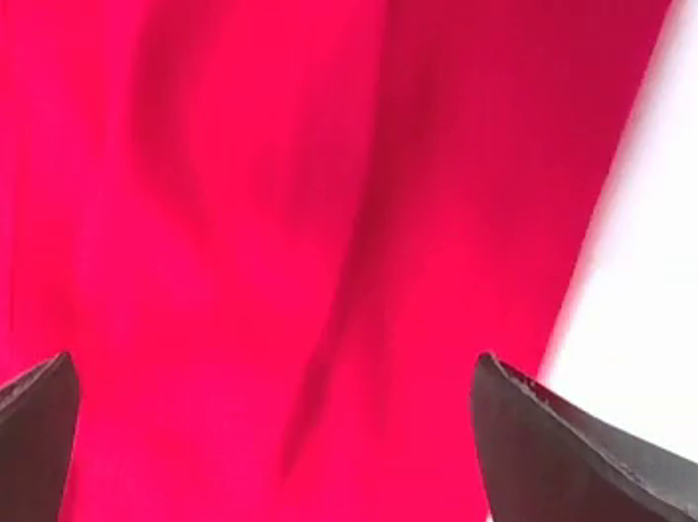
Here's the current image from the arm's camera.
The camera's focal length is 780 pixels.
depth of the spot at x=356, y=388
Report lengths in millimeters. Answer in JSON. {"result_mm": 198}
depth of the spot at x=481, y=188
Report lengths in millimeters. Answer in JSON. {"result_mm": 178}
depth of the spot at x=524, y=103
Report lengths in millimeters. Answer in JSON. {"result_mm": 171}
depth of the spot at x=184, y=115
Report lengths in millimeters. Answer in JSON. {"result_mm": 199}
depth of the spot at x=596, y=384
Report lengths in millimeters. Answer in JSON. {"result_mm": 178}
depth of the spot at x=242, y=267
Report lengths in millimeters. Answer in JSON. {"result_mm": 201}
